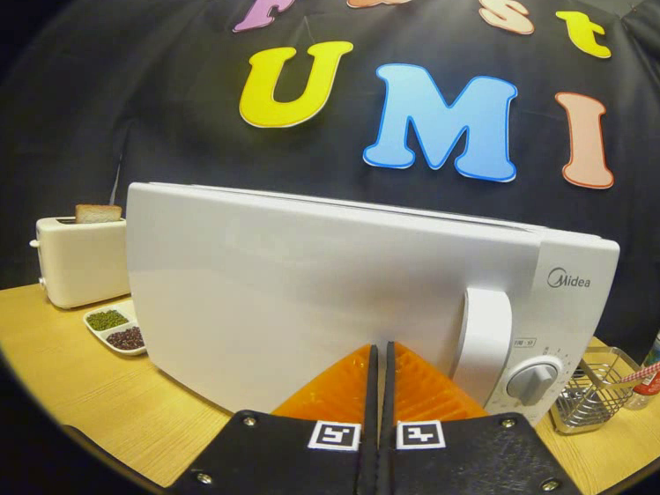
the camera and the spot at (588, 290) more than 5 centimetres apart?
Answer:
yes
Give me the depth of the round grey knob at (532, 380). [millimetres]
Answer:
123 millimetres
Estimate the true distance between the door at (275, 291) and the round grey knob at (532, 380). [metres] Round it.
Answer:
0.16 metres
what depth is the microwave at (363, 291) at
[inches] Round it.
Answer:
6 inches
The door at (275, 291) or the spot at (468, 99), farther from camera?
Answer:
the spot at (468, 99)
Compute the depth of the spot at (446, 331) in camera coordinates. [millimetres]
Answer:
133 millimetres
